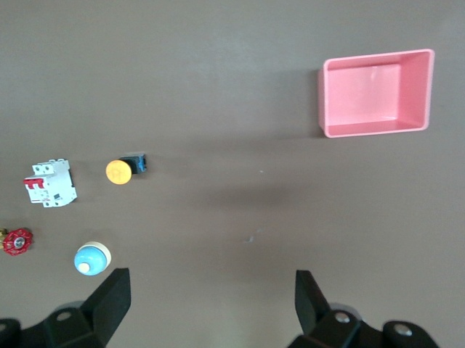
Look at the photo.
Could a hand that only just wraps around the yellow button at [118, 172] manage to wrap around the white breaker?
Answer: no
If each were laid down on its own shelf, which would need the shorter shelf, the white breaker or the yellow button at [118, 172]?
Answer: the yellow button
